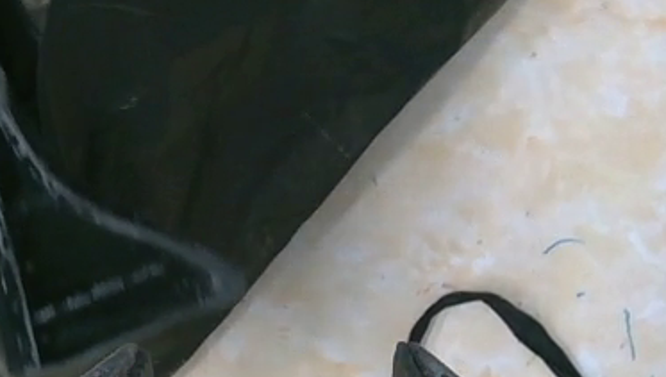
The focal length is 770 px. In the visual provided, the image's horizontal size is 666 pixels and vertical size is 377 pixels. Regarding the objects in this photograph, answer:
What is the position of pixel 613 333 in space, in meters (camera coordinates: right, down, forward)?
(0.138, 0.072, 0.382)

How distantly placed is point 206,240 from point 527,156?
0.578 feet

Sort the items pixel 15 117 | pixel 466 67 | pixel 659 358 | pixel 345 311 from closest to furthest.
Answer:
pixel 15 117 < pixel 659 358 < pixel 345 311 < pixel 466 67

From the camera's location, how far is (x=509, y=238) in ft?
1.332

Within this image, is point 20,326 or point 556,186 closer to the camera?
point 20,326

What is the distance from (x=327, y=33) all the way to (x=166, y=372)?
0.206m

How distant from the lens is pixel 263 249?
0.420m

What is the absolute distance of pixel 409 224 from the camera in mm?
417

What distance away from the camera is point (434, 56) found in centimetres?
44.0

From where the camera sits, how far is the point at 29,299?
234 millimetres

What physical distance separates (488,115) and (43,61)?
0.233 m

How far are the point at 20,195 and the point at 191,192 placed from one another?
18.5 cm

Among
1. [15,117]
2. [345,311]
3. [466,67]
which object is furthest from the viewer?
[466,67]

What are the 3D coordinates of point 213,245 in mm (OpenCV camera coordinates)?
(-64, 31, 411)

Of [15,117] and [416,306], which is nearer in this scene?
[15,117]

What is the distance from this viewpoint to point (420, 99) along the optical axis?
1.434 feet

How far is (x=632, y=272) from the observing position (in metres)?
0.390

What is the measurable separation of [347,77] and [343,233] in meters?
0.087

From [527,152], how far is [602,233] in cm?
5.7

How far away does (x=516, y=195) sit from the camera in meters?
0.412

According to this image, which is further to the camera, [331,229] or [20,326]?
[331,229]

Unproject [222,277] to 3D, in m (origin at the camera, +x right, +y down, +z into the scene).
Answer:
(-0.039, 0.032, 0.271)

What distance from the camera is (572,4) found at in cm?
44.0
